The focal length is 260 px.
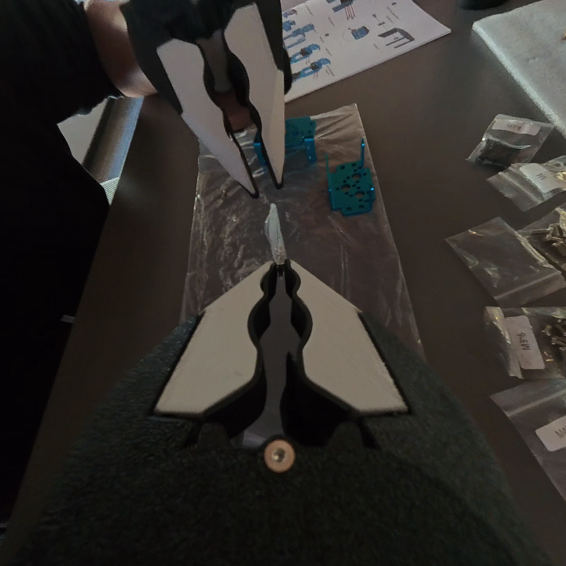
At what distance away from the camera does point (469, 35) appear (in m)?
0.283

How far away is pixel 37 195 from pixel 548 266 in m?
0.433

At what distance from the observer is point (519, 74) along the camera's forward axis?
0.238 m

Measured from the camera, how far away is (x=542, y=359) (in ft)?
0.472

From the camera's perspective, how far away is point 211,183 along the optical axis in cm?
27.9

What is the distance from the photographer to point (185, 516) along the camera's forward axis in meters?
0.043

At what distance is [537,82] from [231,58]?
26.1 centimetres

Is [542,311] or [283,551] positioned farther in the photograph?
[542,311]

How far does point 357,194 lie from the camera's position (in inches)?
9.00

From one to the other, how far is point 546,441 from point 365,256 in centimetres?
14.0

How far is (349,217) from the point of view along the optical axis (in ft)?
0.719

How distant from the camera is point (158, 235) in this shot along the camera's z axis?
265mm

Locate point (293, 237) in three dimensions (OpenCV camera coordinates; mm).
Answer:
(9, -39, 224)

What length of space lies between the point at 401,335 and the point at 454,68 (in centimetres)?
28.4

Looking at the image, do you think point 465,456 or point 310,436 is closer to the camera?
point 465,456

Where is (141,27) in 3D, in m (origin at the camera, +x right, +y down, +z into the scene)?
(-0.085, -0.153, 0.159)

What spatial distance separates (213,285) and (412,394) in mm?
183

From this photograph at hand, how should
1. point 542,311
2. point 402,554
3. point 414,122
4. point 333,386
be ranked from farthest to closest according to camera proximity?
point 414,122 > point 542,311 > point 333,386 > point 402,554

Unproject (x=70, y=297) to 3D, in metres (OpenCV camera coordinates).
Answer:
(-0.224, 0.015, 0.272)

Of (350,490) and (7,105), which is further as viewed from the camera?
(7,105)

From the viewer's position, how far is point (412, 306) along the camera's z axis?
17.5cm

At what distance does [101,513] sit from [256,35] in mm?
217

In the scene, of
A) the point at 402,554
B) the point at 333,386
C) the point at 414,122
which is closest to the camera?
the point at 402,554
